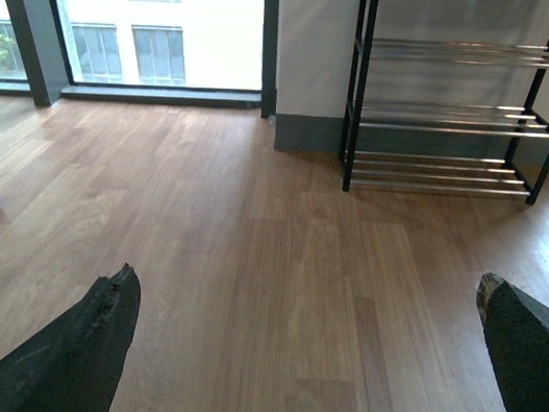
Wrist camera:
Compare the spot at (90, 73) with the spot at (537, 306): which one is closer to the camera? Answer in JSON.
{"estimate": "spot at (537, 306)"}
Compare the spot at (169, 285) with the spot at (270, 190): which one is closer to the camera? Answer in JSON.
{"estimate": "spot at (169, 285)"}
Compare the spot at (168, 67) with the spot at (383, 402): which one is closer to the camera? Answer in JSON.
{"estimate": "spot at (383, 402)"}
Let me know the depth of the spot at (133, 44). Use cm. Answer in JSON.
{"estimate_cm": 155.5}
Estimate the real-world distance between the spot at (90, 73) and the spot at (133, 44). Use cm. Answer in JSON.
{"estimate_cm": 24.1}
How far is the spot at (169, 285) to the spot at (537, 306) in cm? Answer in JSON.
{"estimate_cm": 76.1}
